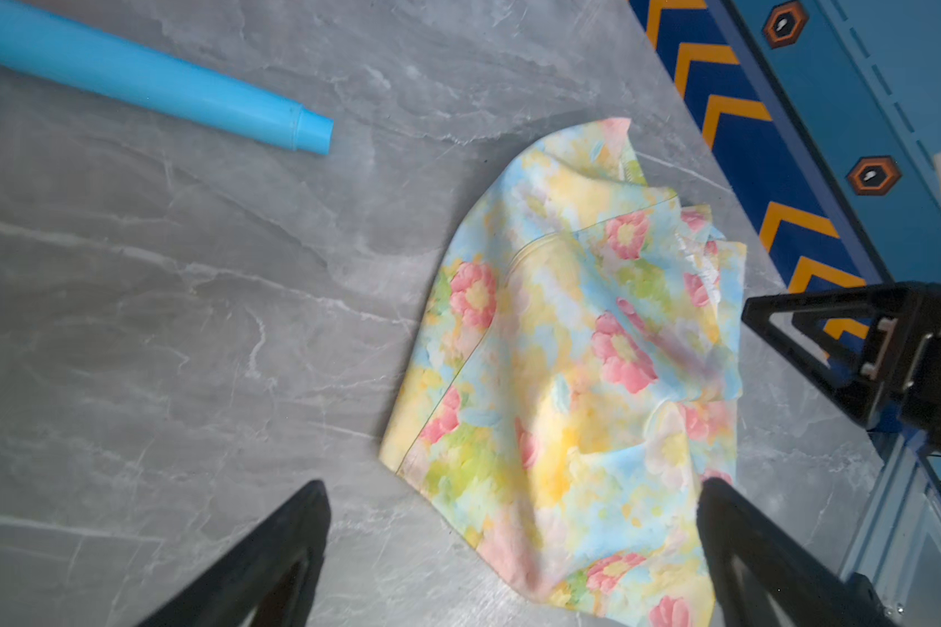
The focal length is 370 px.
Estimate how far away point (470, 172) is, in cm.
32.7
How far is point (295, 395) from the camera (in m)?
0.23
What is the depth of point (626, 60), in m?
0.47
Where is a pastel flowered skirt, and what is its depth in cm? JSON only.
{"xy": [560, 431], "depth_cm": 23.6}
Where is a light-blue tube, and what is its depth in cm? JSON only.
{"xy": [179, 86], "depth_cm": 22.1}
